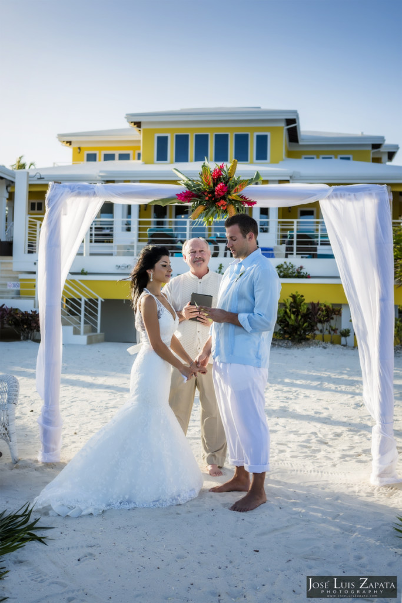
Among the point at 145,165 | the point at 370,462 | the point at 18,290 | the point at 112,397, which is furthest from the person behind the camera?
the point at 145,165

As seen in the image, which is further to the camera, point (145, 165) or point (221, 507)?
point (145, 165)

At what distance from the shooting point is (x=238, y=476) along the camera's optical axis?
4.44 metres

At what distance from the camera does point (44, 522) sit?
366cm

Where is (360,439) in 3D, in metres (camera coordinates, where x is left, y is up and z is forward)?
(-1.88, -1.63, 6.12)

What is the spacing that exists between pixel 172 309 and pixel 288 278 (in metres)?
10.3

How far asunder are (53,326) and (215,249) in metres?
10.9

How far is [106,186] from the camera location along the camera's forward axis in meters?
5.15

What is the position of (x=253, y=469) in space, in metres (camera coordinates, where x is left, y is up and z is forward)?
(-0.41, -1.31, 4.07)

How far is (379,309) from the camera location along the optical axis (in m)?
4.75

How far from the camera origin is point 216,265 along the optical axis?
49.1ft

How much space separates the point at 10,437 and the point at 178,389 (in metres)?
1.64

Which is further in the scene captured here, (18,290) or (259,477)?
(18,290)

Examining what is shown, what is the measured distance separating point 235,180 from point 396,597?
140 inches

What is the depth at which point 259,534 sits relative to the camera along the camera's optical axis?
3578mm

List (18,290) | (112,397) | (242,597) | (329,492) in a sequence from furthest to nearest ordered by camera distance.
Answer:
1. (18,290)
2. (112,397)
3. (329,492)
4. (242,597)

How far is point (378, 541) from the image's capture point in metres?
3.47

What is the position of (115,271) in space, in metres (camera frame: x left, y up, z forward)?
(2.60, 0.91, 15.78)

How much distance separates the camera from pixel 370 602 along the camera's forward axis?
2.80 meters

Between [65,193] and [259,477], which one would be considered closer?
[259,477]

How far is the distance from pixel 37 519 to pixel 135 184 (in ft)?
10.7

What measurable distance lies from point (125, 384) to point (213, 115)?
14.4 meters

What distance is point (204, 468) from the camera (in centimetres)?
505
